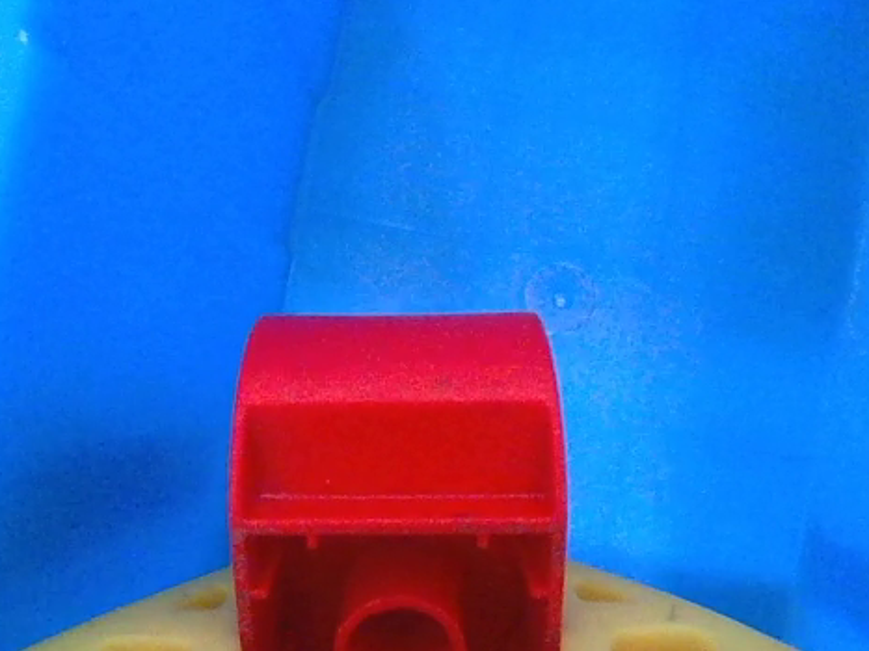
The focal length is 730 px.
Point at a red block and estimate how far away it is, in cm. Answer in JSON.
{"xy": [399, 462], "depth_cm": 6.5}
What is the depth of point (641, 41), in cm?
16.8
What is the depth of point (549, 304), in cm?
16.6
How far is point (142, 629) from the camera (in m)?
0.072
